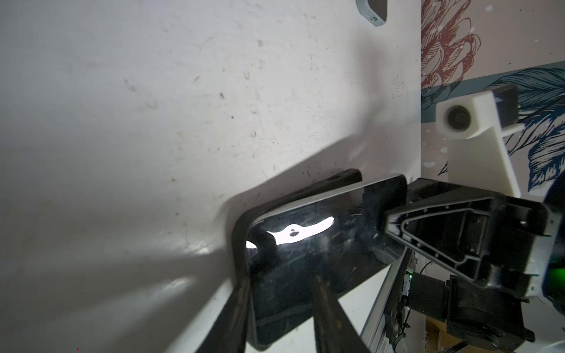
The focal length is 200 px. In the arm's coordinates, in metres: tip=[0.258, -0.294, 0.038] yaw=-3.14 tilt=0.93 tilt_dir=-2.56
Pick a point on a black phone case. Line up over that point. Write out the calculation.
Black phone case: pixel (240, 244)
Going straight down, the gripper lands at: (265, 279)
Gap right in the image: about -0.011 m
Gap up in the image: about 0.018 m
Image right, in the arm's axes = (cos(yaw), sin(yaw)) = (cos(-3.14), sin(-3.14)) = (-1.000, -0.002)
Image up, in the arm's axes = (-sin(yaw), cos(yaw)) = (0.002, -1.000)
Move = gap right * image right + gap up * image up = -0.011 * (-1.000, -0.002) + 0.018 * (0.002, -1.000) = (0.011, -0.018) m
Goal = tip + move = (0.258, -0.294) + (0.011, -0.018) = (0.269, -0.312) m
Distance to move = sqrt(0.011^2 + (-0.018)^2) = 0.021 m
Lined up before moving (within 0.02 m)? 0.021 >= 0.02, so no
